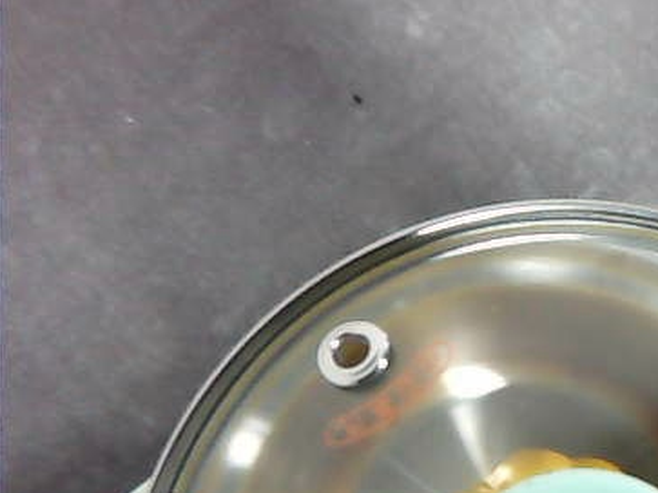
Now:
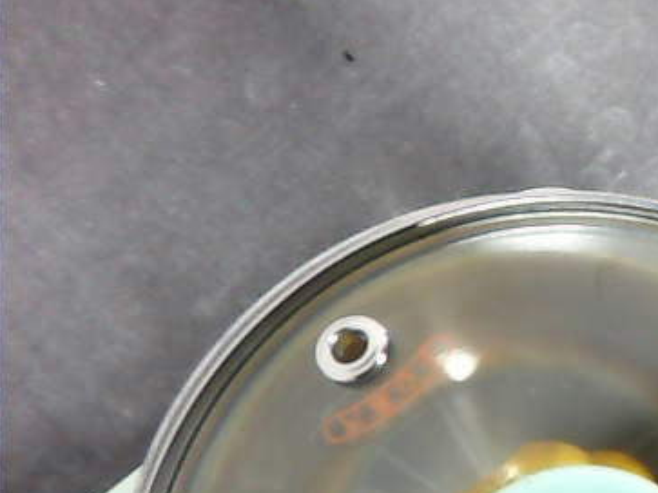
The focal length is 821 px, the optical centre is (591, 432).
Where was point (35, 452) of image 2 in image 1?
[63, 455]
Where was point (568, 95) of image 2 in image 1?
[557, 136]
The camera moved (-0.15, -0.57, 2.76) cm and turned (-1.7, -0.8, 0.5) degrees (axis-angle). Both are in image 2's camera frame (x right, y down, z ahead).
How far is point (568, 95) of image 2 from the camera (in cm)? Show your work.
In image 1: (557, 136)
Lens distortion: small
With the camera's turn undone = (557, 136) rotated by (1.7, 0.8, -0.5) degrees = (565, 109)
Shift in y = 109 − 95 = 14 px
Pixels from centre = 109 − 432 = -323 px
Depth = (focal length × move down − pixels from centre × move ahead) ÷ shift = (821 × (-0.57) − (-323) × 2.76) ÷ 14 = (-467.97 − (-891.48)) ÷ 14 = 423.51 ÷ 14 = 30.3 cm
